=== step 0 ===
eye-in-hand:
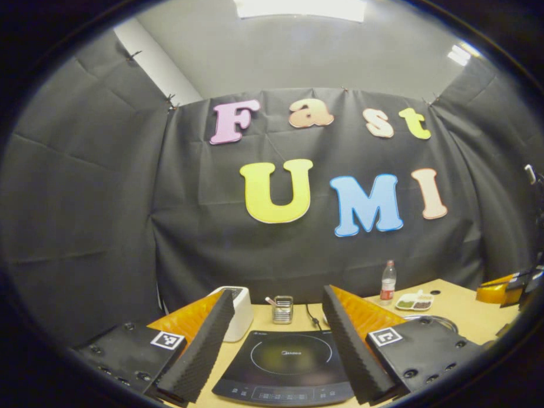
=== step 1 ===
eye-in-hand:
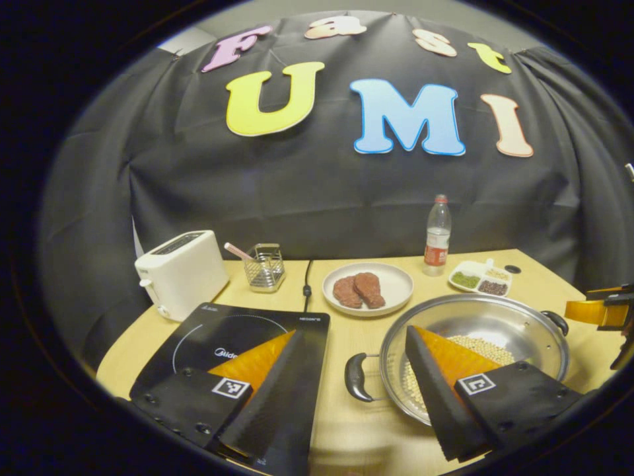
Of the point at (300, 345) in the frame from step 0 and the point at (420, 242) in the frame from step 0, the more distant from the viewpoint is the point at (420, 242) in the frame from step 0.
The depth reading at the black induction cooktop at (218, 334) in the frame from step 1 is 0.30m.
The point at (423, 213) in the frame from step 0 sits 0.80m from the camera.
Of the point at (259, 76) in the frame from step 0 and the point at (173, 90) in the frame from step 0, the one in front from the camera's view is the point at (173, 90) in the frame from step 0.
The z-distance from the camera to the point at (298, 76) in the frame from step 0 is 2.06m.
